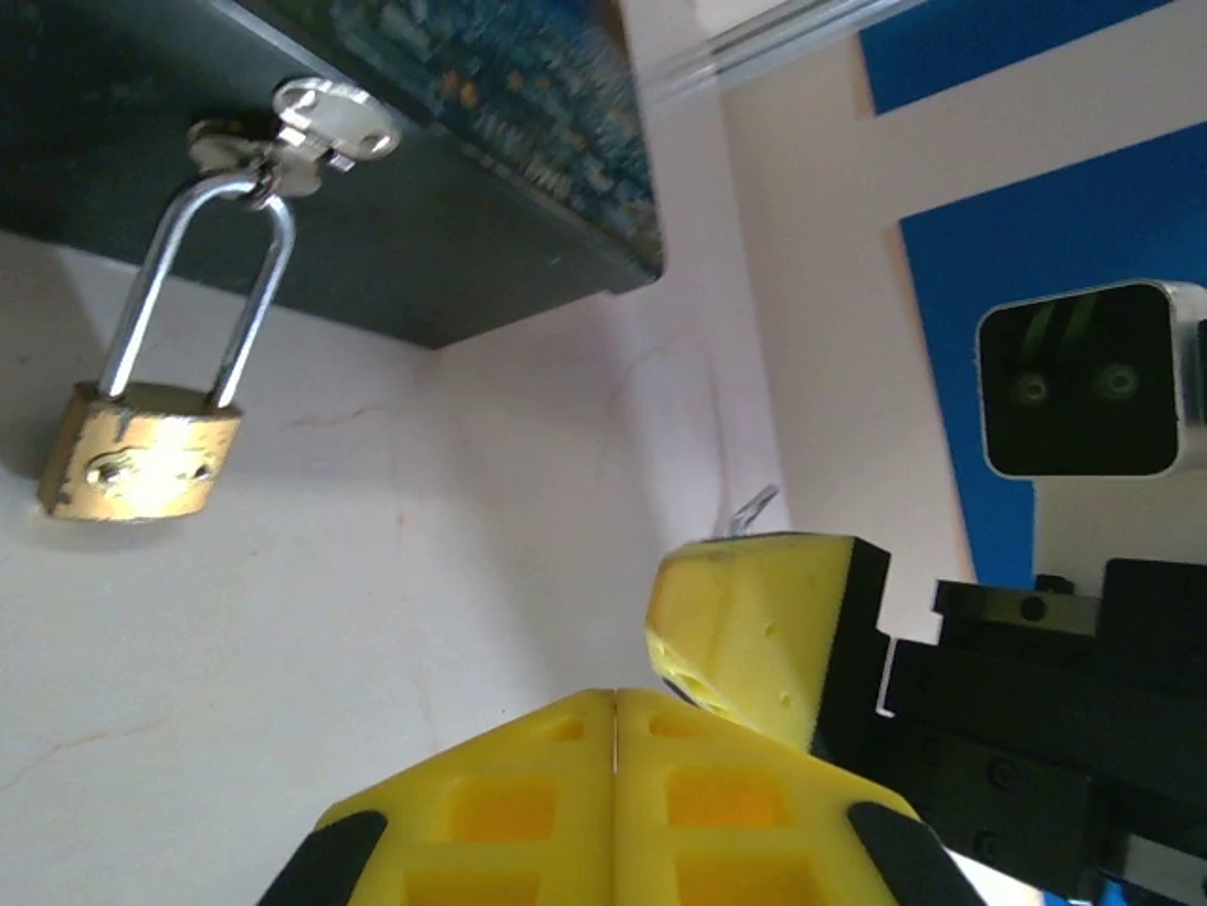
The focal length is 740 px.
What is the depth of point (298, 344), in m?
0.21
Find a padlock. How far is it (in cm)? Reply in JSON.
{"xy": [140, 452], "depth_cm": 14.0}
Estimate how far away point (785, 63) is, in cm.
76.4
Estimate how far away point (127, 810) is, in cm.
14.4
